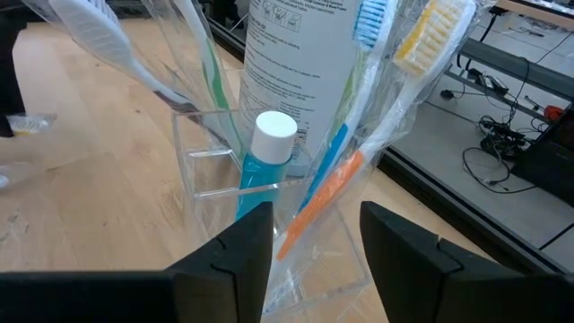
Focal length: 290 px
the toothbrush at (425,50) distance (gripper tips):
77 millimetres
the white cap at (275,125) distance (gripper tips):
58 millimetres
